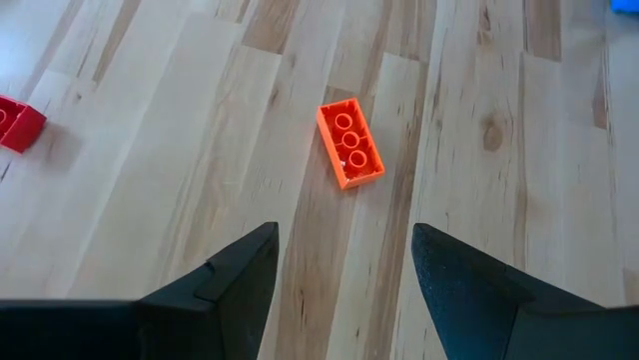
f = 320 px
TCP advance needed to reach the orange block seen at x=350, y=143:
0.151 meters
